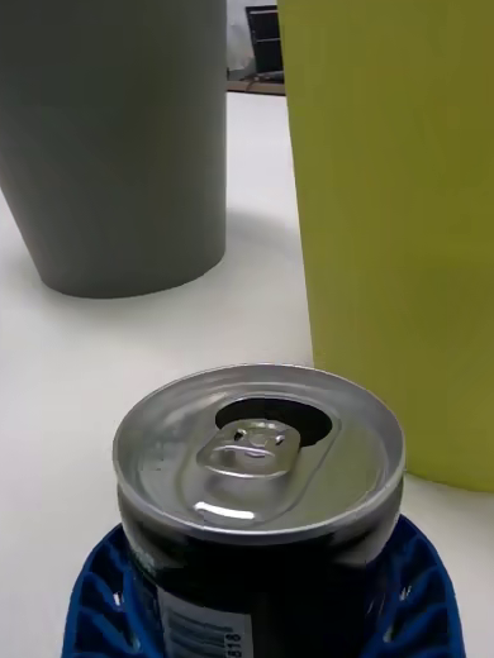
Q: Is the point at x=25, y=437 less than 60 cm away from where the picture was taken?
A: yes
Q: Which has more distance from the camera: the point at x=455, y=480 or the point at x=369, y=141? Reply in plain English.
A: Comparing the point at x=455, y=480 and the point at x=369, y=141, the more distant object is the point at x=455, y=480.
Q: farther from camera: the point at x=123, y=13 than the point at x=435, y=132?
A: yes
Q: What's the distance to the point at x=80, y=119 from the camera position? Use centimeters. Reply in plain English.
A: The point at x=80, y=119 has a depth from the camera of 29.7 cm.
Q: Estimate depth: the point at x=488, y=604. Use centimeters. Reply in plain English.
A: The point at x=488, y=604 has a depth from the camera of 16.1 cm.
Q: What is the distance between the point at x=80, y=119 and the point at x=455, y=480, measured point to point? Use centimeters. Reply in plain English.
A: Going straight from the point at x=80, y=119 to the point at x=455, y=480 covers 27.8 cm.
